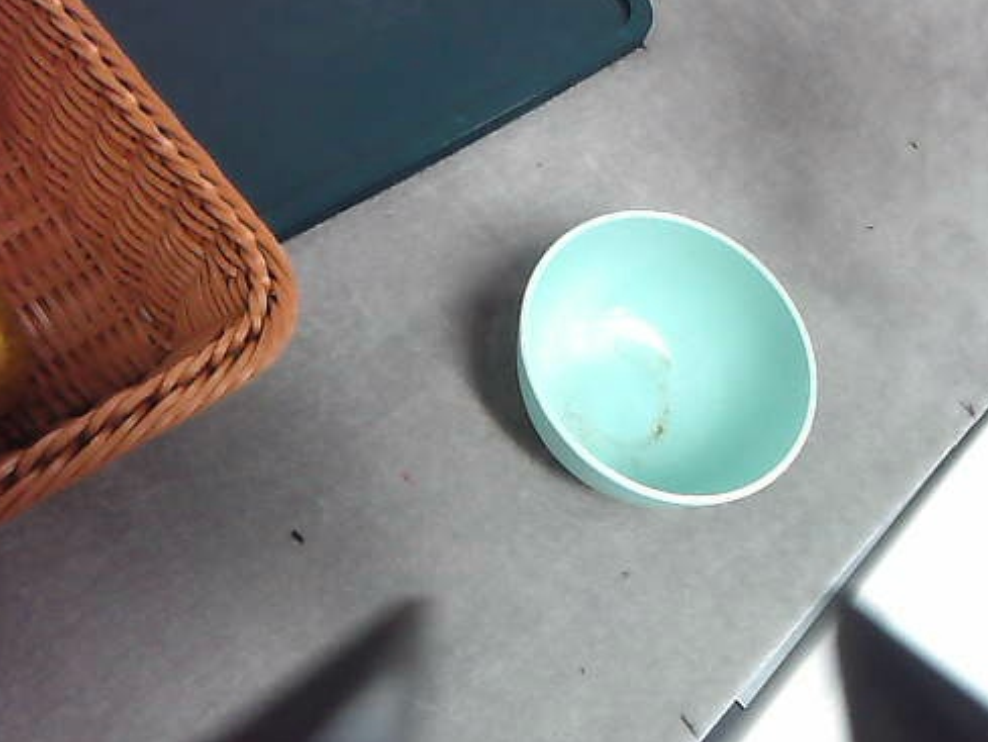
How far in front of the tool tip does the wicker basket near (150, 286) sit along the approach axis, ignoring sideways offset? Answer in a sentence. It's 205 millimetres.
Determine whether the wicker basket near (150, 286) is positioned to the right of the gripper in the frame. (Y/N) N
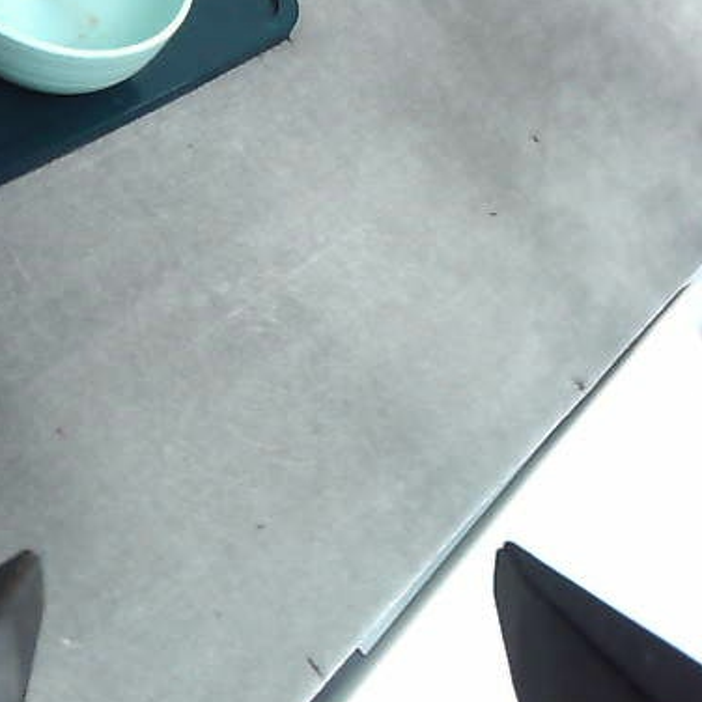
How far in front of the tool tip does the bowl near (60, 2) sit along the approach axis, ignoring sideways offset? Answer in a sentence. It's 346 millimetres.
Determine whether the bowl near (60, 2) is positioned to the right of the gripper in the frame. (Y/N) N
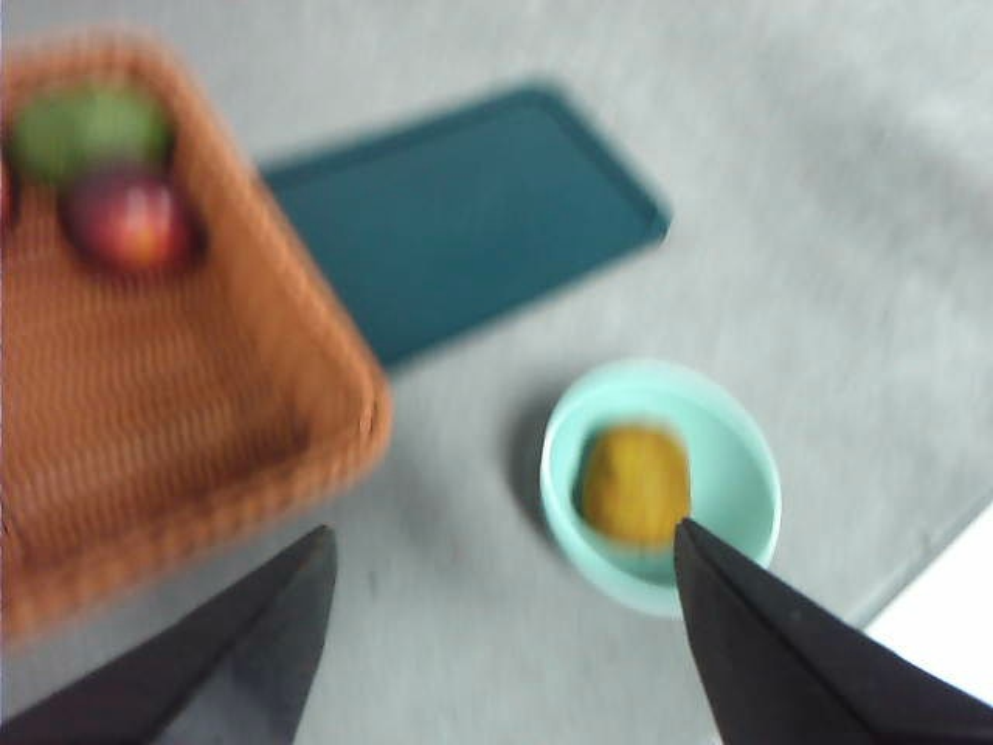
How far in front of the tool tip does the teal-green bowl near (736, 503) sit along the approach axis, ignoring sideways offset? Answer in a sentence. It's 216 millimetres.
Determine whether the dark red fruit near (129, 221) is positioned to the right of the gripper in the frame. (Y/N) N
